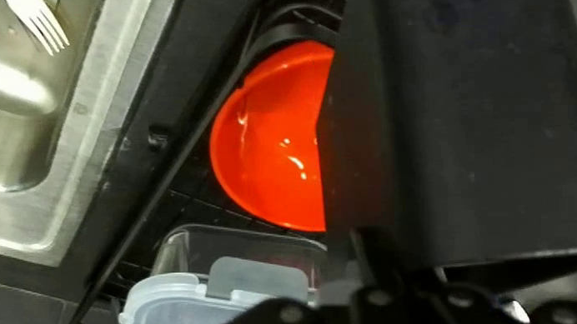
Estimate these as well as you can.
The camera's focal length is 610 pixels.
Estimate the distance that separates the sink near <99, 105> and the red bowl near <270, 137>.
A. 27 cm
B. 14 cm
B.
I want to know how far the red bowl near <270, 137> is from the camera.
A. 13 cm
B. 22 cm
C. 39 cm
C.
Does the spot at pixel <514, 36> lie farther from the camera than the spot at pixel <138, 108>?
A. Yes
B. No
B.
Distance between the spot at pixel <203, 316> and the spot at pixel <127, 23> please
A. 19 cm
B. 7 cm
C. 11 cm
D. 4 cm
A.
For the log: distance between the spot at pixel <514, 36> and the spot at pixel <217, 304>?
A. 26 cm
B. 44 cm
A.
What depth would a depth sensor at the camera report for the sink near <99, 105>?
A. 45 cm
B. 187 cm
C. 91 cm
A.
